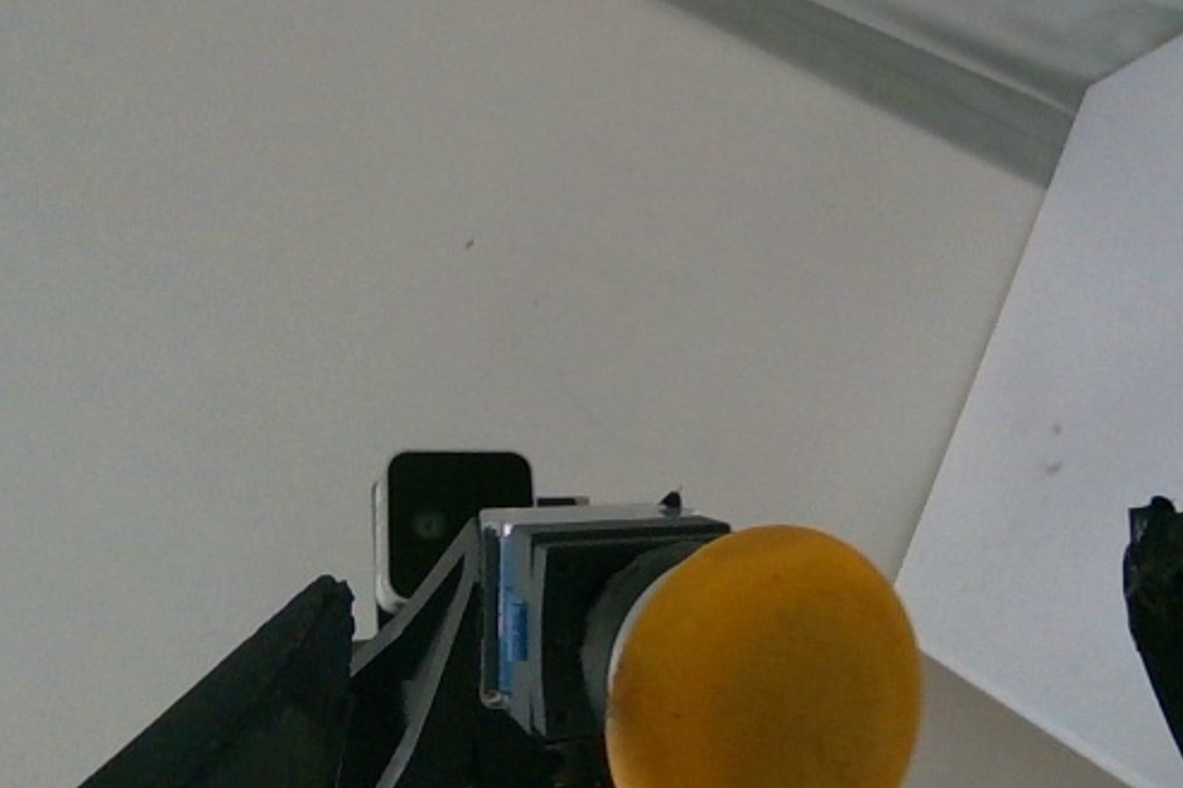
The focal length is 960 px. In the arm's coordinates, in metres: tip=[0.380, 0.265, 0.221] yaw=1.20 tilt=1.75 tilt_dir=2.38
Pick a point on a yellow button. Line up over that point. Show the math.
Yellow button: at (762, 702)
Where the gripper would land: (740, 599)
Gap right in the image ≈ -0.008 m (measured parallel to the ground, though from here the point appears right of the landing spot)
Gap up in the image ≈ -0.004 m
Image right, in the arm's axes = (cos(yaw), sin(yaw)) = (cos(1.20), sin(1.20)) = (0.362, 0.932)
Image up, in the arm's axes = (-sin(yaw), cos(yaw)) = (-0.932, 0.362)
Move = gap right · image right + gap up · image up = -0.008 · (0.362, 0.932) + (-0.004) · (-0.932, 0.362) = (0.001, -0.009) m
Goal = tip + move = (0.380, 0.265) + (0.001, -0.009) = (0.381, 0.256) m
Distance to move = √(0.001² + (-0.009)²) = 0.009 m
Lined up already (within 0.02 m)? 0.009 < 0.02, so yes
